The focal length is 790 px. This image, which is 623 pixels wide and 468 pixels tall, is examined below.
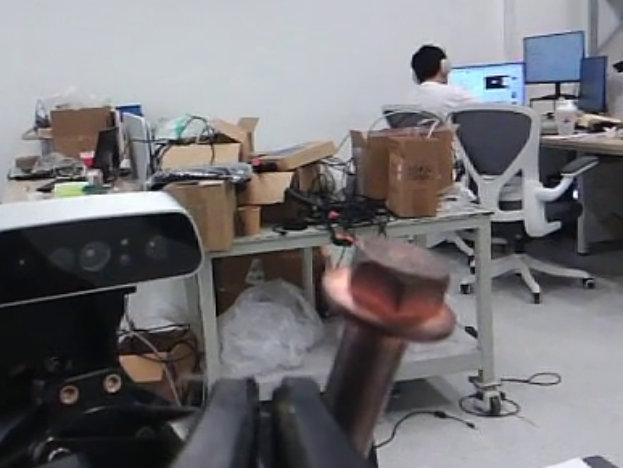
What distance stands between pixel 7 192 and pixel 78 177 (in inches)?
12.00

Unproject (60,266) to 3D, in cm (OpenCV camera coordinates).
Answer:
(-7.2, 0.9, 22.1)

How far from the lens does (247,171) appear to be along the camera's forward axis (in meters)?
2.377

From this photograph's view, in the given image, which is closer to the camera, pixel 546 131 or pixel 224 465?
pixel 224 465

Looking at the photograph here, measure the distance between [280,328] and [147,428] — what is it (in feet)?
7.854

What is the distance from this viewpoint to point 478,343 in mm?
2662

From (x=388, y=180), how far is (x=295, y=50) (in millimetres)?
2006

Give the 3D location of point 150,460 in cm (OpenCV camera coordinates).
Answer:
(-4.8, 6.7, 23.0)

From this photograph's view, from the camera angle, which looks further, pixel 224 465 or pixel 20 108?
pixel 20 108

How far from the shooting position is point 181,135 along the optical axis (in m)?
3.098

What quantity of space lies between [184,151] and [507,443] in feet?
4.758

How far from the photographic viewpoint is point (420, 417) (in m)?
2.600

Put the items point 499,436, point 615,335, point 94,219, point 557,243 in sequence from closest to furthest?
point 94,219
point 499,436
point 615,335
point 557,243

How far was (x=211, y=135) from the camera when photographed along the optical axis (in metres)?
3.033

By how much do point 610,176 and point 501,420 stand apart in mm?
2084

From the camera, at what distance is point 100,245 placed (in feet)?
0.740

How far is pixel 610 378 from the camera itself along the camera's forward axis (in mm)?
2824

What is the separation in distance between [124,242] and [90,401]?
2.11 inches

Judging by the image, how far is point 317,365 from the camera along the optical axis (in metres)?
2.588

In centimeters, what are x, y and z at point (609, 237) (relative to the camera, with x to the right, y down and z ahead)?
(156.5, 1.5, 425.6)

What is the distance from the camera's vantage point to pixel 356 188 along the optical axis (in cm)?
267.2

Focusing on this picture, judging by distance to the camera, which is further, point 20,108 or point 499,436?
point 20,108

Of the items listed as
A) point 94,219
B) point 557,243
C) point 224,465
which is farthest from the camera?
point 557,243
